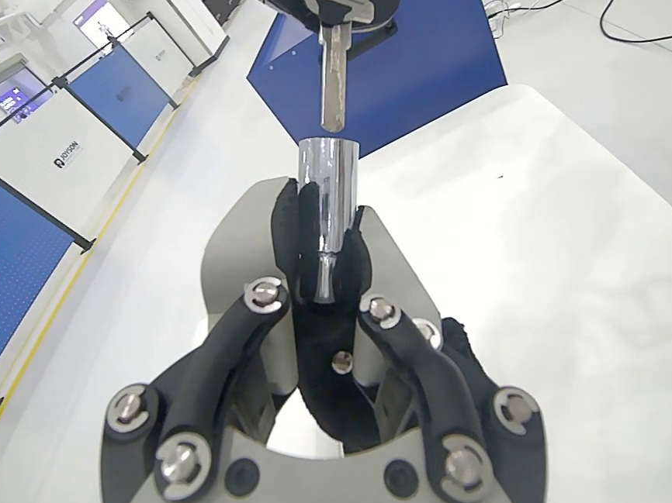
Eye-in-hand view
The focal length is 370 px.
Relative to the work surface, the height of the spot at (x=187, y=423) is 303 mm.
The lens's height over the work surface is 350 mm.
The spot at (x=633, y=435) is 0 mm above the work surface.
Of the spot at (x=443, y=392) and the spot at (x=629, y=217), the spot at (x=443, y=392) is higher.
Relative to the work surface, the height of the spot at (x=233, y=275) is 299 mm.
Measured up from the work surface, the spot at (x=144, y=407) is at 304 mm.
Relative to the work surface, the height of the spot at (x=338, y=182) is 289 mm.
